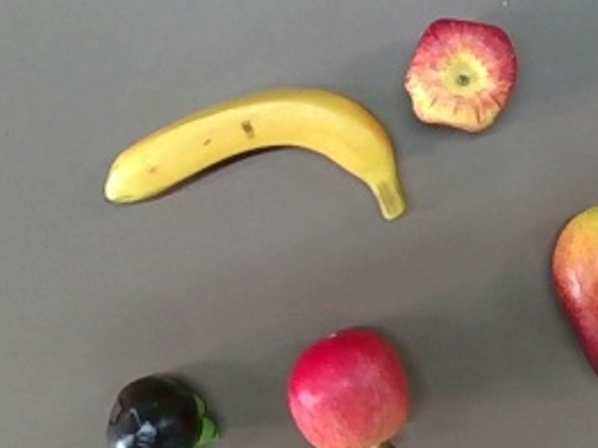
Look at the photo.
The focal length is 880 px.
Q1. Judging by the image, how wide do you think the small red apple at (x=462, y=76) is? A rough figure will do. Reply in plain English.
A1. Around 60 mm across.

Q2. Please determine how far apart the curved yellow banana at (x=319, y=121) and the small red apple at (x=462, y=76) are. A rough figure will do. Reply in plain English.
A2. Best guess: 97 mm.

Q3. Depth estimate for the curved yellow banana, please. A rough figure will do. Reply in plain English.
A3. I'd say 547 mm.

